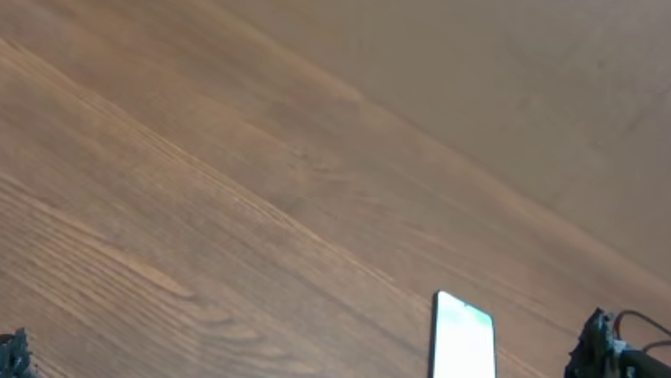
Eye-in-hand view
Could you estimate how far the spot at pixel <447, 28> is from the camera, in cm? Approx. 82.6 centimetres.
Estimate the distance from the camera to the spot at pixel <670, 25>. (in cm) Approx. 76.0 centimetres.
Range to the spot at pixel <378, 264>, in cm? Approx. 62.2 centimetres.
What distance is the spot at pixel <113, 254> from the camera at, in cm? Approx. 45.8 centimetres.
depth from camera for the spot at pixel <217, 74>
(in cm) Approx. 74.0 centimetres.
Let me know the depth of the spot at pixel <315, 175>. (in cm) Approx. 68.1 centimetres.
